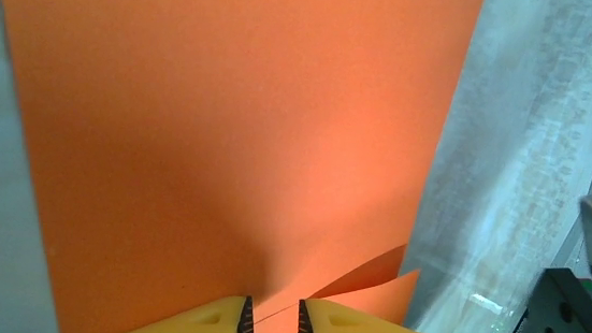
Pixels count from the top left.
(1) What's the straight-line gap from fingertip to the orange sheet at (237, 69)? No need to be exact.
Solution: I estimate 6 cm.
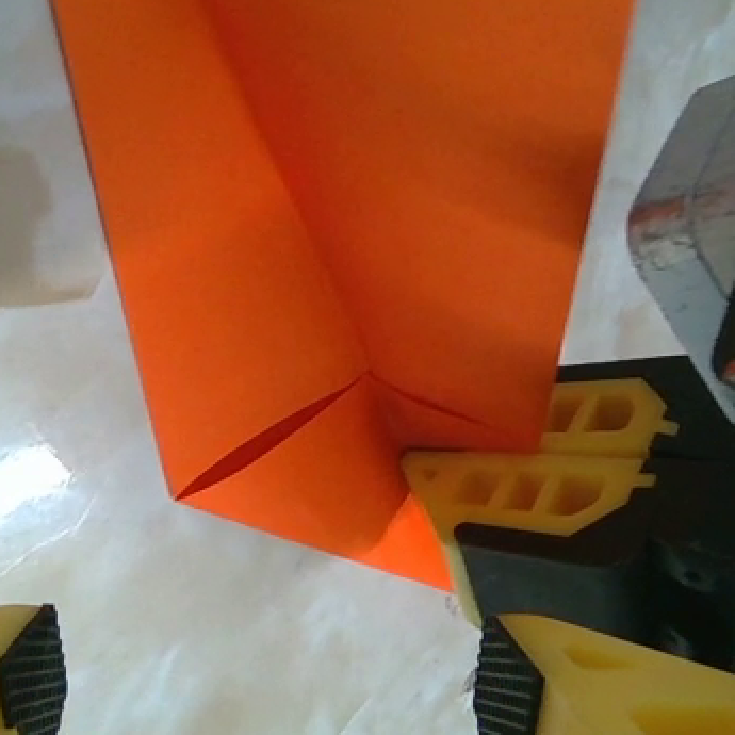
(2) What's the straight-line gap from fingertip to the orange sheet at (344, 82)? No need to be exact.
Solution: I estimate 8 cm.
